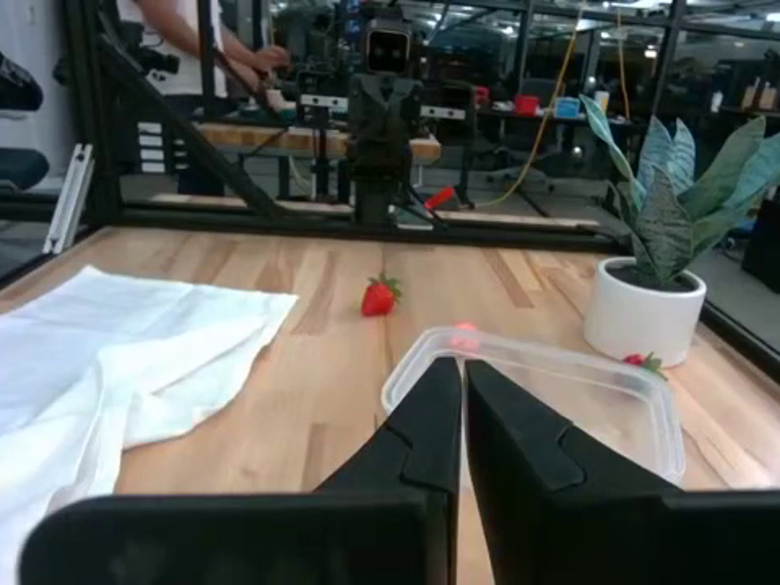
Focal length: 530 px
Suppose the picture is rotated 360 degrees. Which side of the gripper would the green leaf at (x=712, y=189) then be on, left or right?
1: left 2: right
2
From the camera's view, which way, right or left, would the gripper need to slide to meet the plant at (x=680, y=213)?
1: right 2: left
1
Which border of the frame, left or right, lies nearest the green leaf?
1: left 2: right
2
